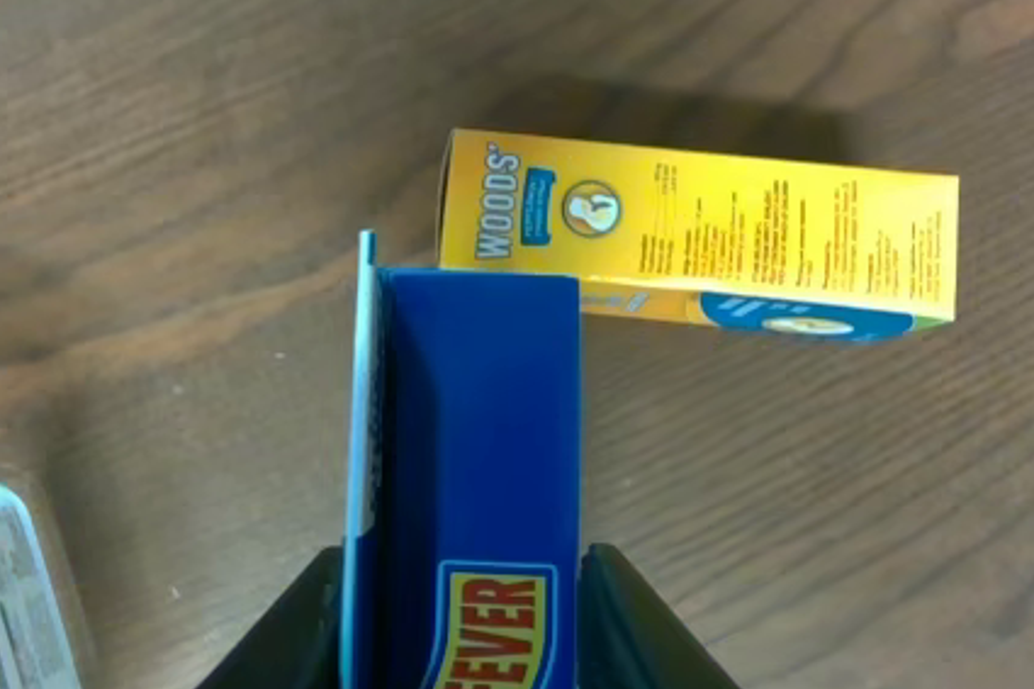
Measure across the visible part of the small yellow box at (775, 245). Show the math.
True size ≈ 13.9 cm
Opposite edges: (442, 213), (956, 263)
Size in pixels = √((956 − 442)² + (263 − 213)²) = 516 px
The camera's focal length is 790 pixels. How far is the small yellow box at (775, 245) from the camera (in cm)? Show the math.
Distance from the camera = focal length × true size ÷ size in pixels = 790 × 13.9 ÷ 516 = 21.3 cm
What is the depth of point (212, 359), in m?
0.277
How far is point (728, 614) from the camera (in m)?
0.254
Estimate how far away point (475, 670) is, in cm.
7.9
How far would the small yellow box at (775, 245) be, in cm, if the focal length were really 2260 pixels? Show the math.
Distance from the camera = focal length × true size ÷ size in pixels = 2260 × 13.9 ÷ 516 = 60.9 cm
